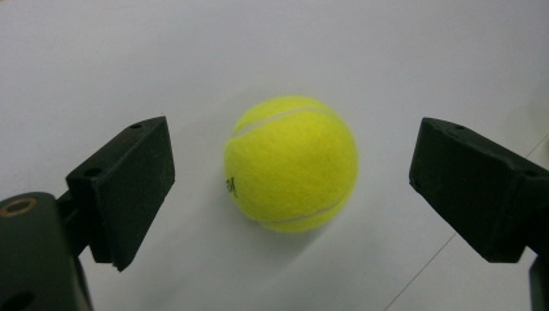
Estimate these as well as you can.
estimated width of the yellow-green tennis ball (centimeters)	5.9
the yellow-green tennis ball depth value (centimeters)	11.0
